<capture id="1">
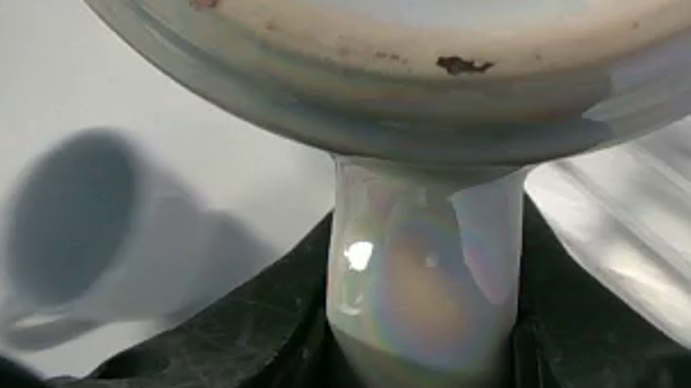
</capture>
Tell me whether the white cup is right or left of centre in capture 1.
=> left
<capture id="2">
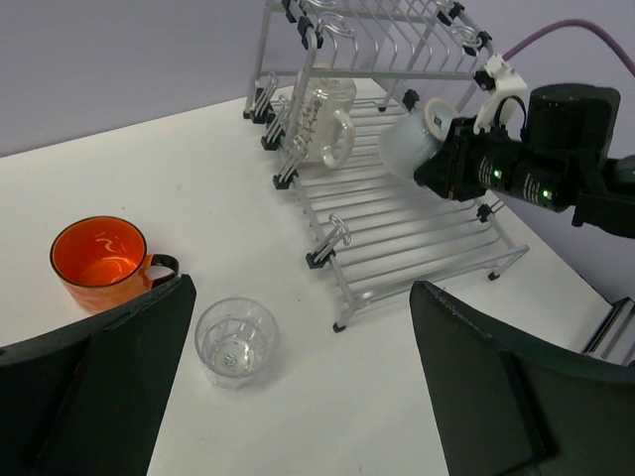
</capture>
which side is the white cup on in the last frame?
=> right
